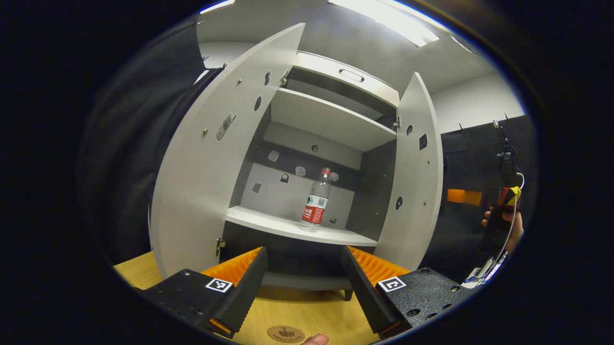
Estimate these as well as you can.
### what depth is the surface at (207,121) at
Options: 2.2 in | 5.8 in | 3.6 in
5.8 in

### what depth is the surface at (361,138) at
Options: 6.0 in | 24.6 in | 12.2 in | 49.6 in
24.6 in

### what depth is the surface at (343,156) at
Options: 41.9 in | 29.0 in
29.0 in

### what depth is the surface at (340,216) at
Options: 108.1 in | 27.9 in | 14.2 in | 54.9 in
27.9 in

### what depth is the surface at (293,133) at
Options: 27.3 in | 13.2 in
27.3 in

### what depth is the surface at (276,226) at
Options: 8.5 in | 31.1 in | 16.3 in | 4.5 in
16.3 in

